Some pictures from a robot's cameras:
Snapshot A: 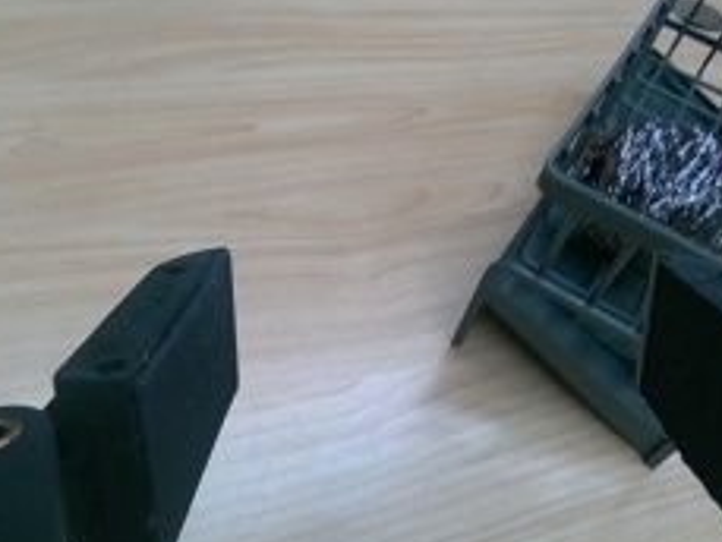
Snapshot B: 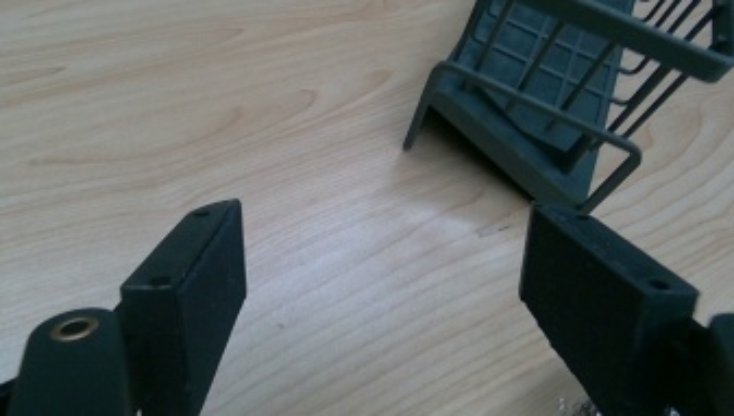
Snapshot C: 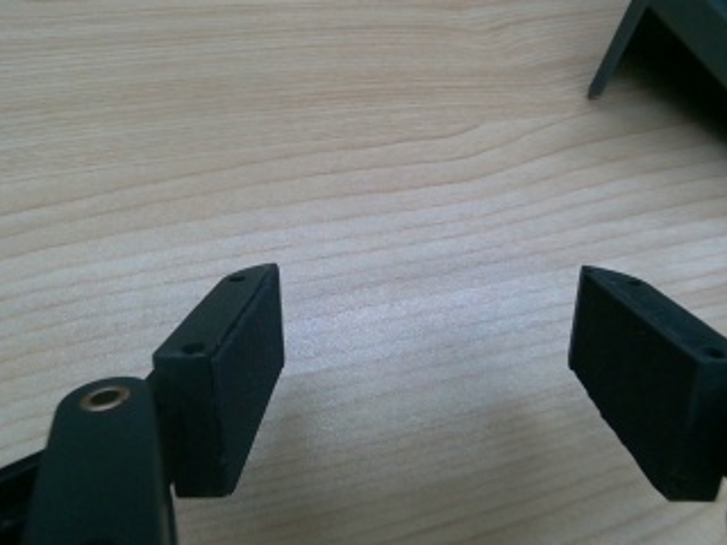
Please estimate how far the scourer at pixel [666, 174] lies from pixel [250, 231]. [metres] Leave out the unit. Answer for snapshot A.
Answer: 0.173
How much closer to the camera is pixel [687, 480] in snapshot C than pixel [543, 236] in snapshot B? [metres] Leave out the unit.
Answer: 0.027
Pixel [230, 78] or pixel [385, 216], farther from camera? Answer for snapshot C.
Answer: pixel [230, 78]
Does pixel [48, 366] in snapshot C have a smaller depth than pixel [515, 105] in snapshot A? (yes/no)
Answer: yes
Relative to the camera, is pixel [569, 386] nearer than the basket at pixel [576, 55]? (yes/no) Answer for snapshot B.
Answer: yes
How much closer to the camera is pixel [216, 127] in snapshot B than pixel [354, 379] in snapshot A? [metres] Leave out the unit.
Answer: 0.038
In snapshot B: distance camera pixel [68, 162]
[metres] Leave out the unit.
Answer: 0.205
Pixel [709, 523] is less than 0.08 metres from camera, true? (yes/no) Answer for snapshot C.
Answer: no
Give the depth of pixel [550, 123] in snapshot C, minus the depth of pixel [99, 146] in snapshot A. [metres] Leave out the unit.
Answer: -0.162
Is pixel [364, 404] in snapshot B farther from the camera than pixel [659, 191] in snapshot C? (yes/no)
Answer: yes
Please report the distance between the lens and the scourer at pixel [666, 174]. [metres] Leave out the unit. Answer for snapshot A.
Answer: 0.239
